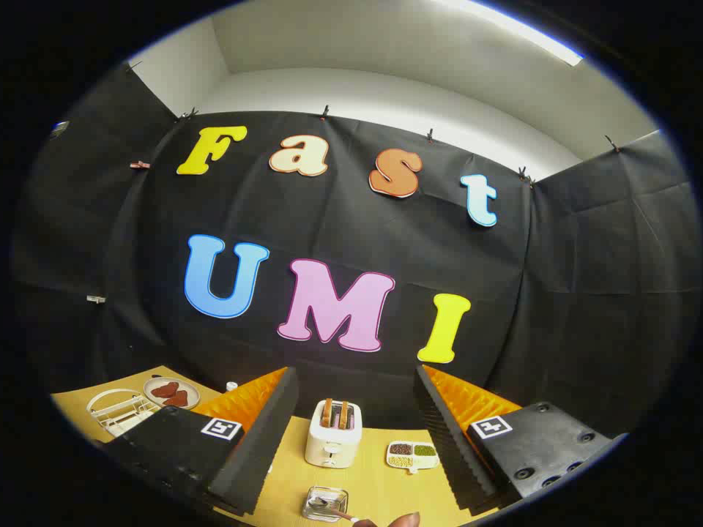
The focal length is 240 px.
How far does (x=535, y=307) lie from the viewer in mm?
763

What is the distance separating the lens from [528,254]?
864mm

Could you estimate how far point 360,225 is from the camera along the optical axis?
0.796 m

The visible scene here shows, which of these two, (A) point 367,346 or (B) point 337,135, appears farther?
(B) point 337,135

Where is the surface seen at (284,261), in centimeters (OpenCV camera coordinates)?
(-21.6, -0.8, 75.4)

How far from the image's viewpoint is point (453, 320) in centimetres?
77.6

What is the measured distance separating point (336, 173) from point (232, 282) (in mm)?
569

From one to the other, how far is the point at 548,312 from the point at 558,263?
236mm

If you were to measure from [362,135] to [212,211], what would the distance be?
67.8 cm

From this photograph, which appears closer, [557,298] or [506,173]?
[557,298]

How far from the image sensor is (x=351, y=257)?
77.6 centimetres

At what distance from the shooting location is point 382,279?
0.772 m

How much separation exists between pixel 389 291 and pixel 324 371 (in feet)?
1.213

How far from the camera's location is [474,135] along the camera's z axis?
3.159ft

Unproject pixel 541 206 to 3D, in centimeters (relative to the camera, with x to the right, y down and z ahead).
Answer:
(90.0, -33.0, 84.8)

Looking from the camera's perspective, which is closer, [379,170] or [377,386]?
[377,386]

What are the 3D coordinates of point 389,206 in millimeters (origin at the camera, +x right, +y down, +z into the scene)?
(132, -235, 822)

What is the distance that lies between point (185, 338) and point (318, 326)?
51.8 centimetres

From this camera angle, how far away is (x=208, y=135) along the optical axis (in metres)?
0.803

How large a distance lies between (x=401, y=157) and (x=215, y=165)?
75.1 centimetres

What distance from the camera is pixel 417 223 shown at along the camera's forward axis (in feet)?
2.696
